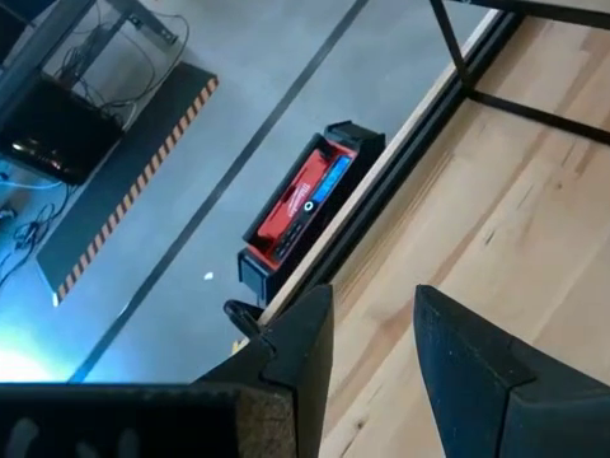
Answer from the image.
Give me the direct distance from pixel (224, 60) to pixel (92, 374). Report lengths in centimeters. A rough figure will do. 176cm
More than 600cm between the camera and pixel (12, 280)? no
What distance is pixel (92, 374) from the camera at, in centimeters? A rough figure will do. 197cm
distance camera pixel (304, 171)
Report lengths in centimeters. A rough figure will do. 112cm
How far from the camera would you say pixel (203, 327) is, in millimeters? 1692mm
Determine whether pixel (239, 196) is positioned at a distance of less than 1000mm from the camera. no
